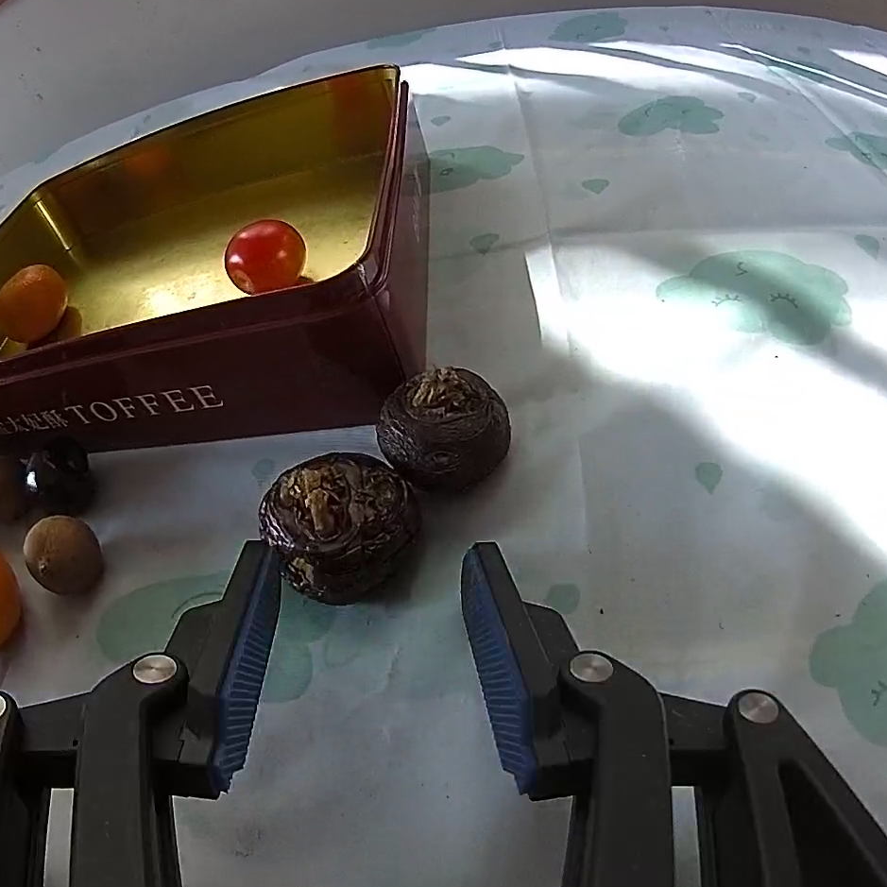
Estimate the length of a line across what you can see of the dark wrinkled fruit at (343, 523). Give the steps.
Real size ≈ 3.2 cm
Edges: (308, 461), (379, 586)
Apparent size = √((379 − 308)² + (586 − 461)²) = 144 px
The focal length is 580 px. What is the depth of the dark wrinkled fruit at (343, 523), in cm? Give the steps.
Distance from the camera = focal length × real size / apparent size = 580 × 3.2 / 144 = 12.9 cm
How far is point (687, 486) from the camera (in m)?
0.126
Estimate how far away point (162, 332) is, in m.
0.149
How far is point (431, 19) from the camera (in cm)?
51.1
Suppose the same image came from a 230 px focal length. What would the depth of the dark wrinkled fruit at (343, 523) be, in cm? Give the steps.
Distance from the camera = focal length × real size / apparent size = 230 × 3.2 / 144 = 5.1 cm
